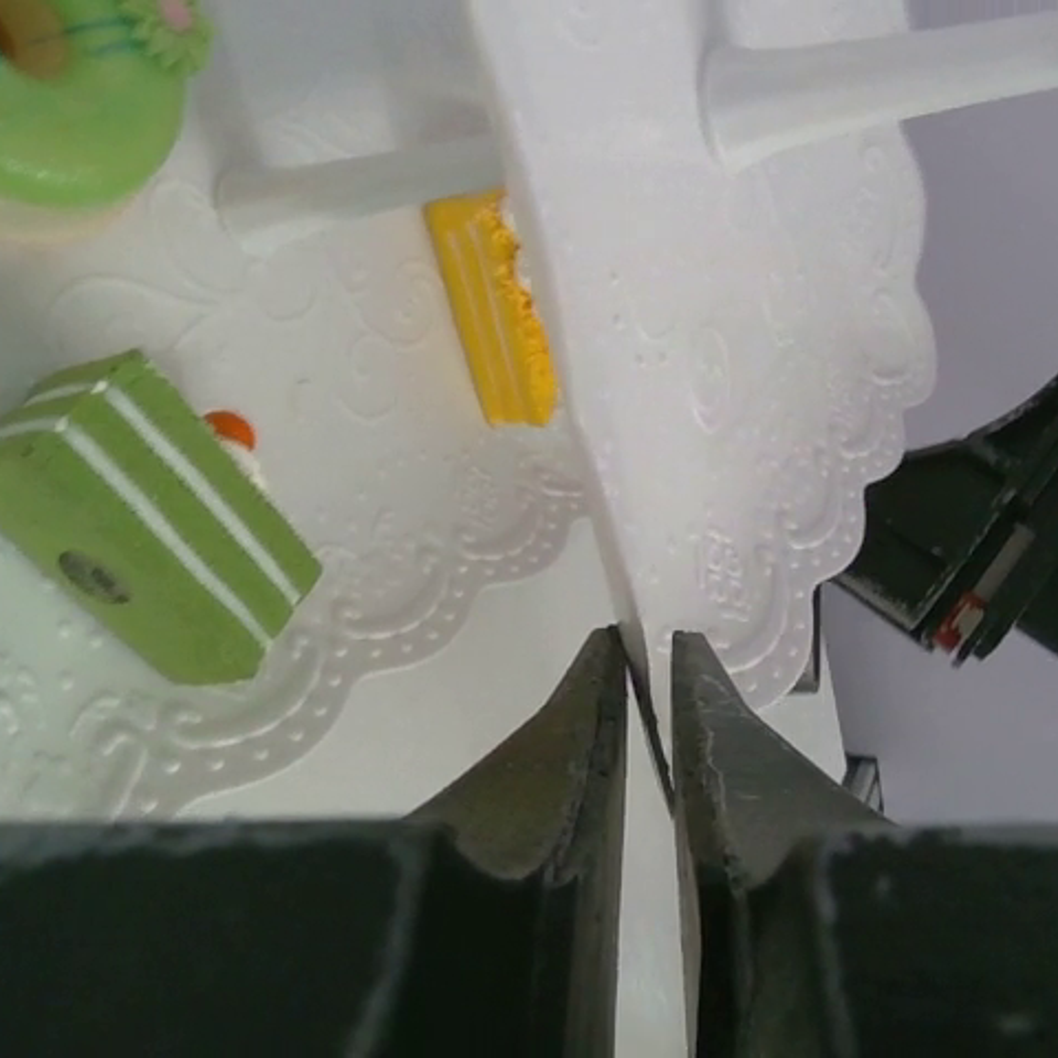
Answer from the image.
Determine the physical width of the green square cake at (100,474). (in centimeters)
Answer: Looks like 4.0 centimeters.
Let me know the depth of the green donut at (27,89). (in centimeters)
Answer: The green donut at (27,89) sits about 15.9 centimeters away.
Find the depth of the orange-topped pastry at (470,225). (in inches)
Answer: About 11.0 inches.
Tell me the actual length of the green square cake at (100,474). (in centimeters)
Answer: Roughly 6.2 centimeters.
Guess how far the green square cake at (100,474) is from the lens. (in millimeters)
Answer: Maybe 164 millimeters.
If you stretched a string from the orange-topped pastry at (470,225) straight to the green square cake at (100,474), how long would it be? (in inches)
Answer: Estimated: 5.8 inches.
